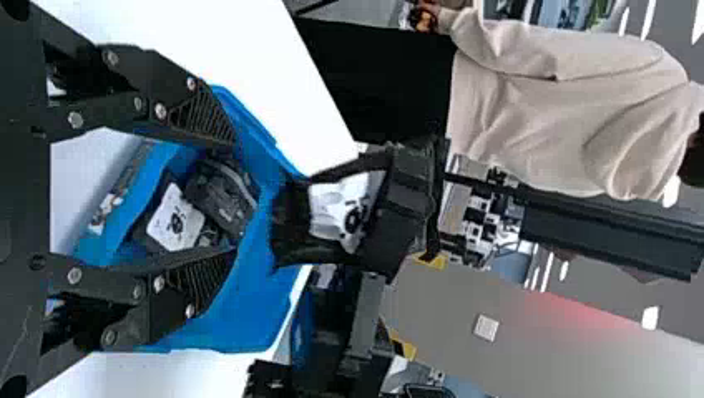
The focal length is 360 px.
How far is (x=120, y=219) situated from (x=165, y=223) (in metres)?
0.07

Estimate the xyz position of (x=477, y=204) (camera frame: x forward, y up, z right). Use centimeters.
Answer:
(827.5, -16.5, 287.7)

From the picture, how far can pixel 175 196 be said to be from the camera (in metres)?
0.35

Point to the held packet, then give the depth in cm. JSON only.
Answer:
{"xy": [339, 213], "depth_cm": 21.2}

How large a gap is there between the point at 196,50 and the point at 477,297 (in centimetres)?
232.8

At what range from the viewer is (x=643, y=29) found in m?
6.01

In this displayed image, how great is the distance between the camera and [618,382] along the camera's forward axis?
194.1 cm

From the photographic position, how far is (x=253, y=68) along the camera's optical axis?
0.45 metres

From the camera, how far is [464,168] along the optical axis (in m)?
5.76

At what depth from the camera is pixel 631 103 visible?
80.9cm

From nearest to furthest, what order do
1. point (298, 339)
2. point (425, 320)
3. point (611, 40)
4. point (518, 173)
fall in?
point (298, 339) < point (611, 40) < point (518, 173) < point (425, 320)

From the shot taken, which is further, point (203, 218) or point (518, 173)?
point (518, 173)

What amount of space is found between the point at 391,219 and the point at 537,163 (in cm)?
94.4

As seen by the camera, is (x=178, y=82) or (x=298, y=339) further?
(x=298, y=339)

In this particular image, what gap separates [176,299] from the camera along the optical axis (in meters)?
0.14

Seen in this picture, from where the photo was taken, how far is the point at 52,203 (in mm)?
289

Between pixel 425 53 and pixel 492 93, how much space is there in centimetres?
21.7

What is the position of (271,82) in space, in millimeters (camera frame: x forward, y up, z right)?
(486, 157, -110)
